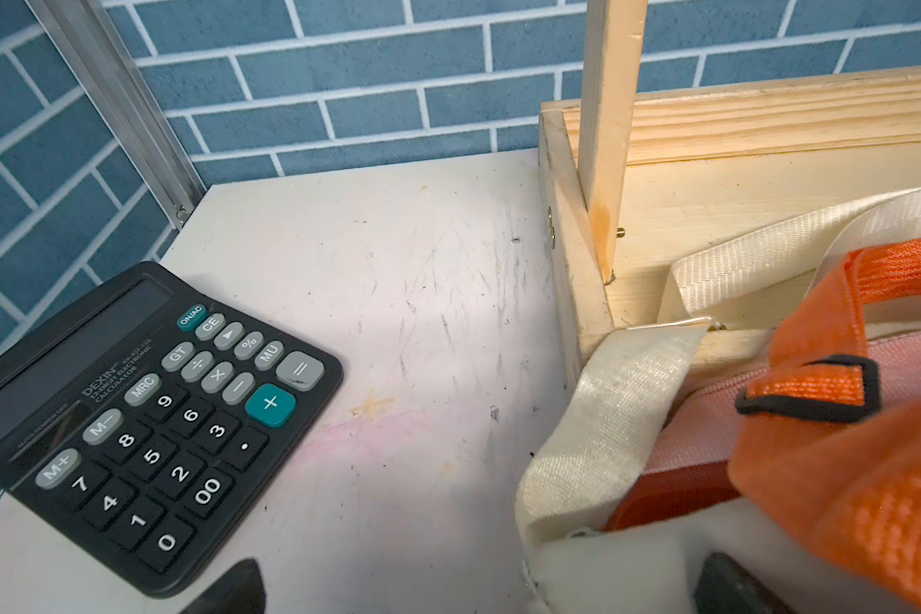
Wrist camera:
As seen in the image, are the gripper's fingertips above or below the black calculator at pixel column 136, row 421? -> Below.
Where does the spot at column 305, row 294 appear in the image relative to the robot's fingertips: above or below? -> Above.
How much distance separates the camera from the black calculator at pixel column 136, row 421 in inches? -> About 8 inches.
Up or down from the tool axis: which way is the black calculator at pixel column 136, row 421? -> Down.
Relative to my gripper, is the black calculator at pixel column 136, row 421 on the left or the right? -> Left.
